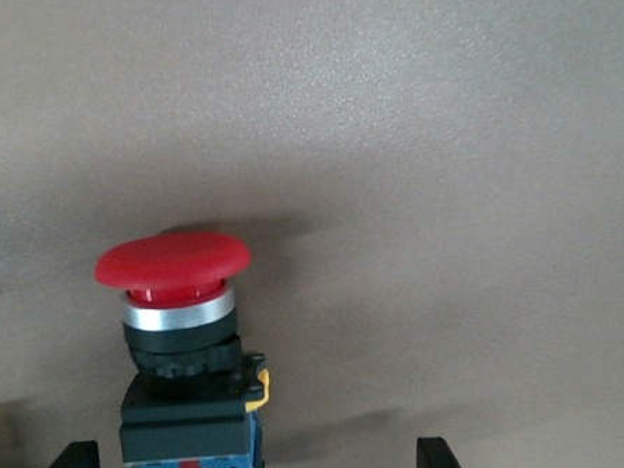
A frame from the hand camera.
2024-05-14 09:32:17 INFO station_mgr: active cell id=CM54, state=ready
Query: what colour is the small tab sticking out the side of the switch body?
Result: yellow
Query: dist the red button at (174,266) to pixel (49,137) (centimetres)? No need to be exact.
Result: 6 centimetres
Query: What's the difference between how far pixel (543,255) is and how far pixel (183,458) is from the camera (centimetres)? No need to be exact.
Result: 3 centimetres
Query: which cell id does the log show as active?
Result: CM54
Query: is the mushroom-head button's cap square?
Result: no, it's round
Query: What's the range from the camera to the red button at (174,266) (centimetres)? No need to be exact.
Result: 13 centimetres
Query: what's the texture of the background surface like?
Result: It has a fine, grainy texture with a slight sheen.
